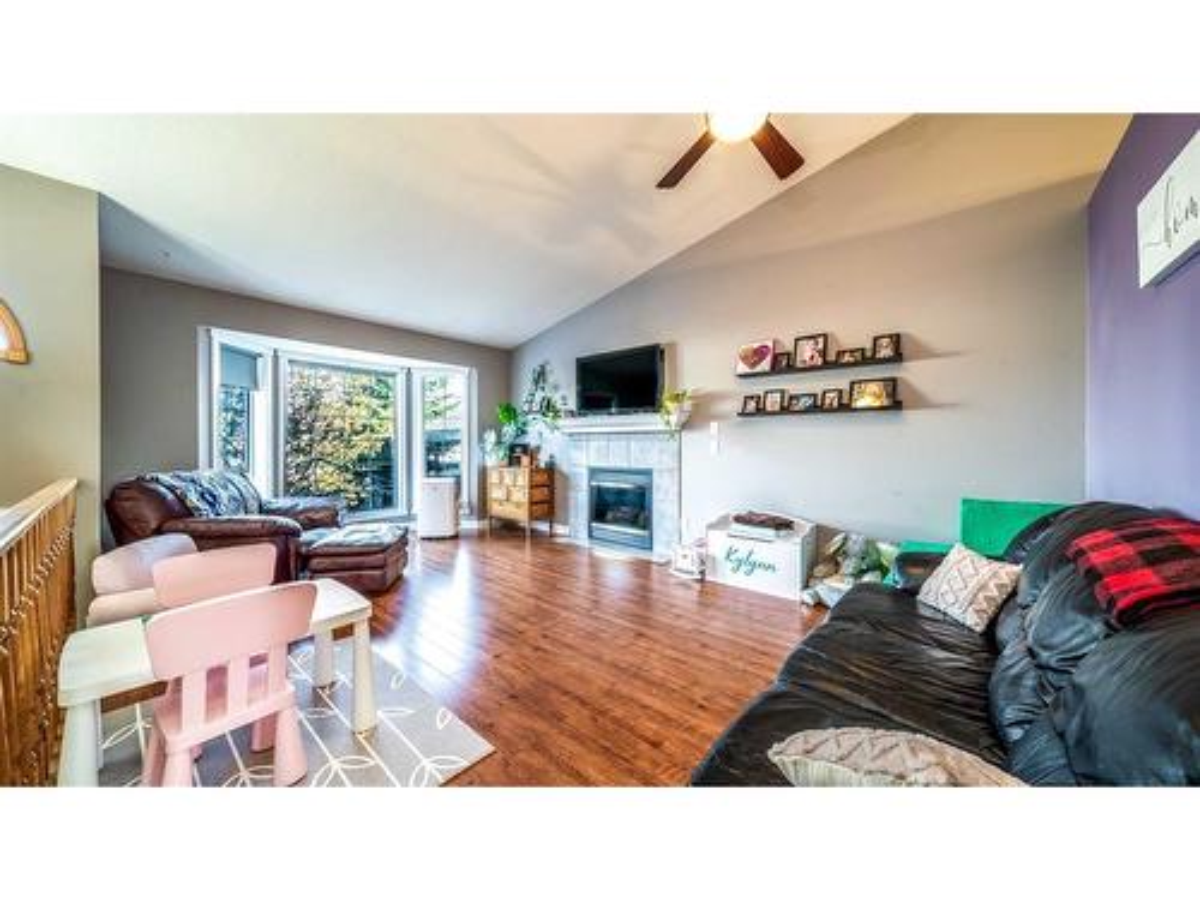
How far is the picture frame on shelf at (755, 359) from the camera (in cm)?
383.2
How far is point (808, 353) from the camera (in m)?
3.561
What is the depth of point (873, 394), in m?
3.255
